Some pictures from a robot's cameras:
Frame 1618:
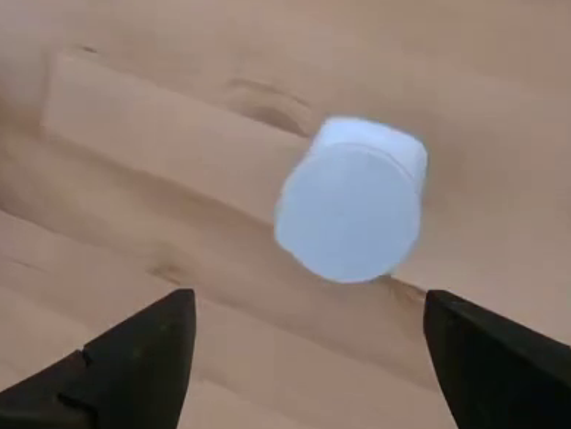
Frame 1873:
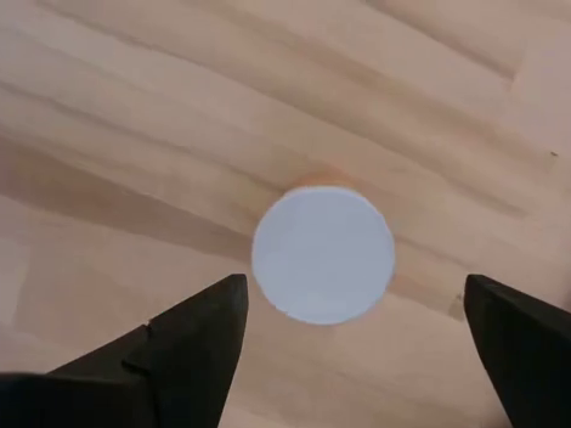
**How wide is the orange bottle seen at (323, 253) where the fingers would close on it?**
0.045 m

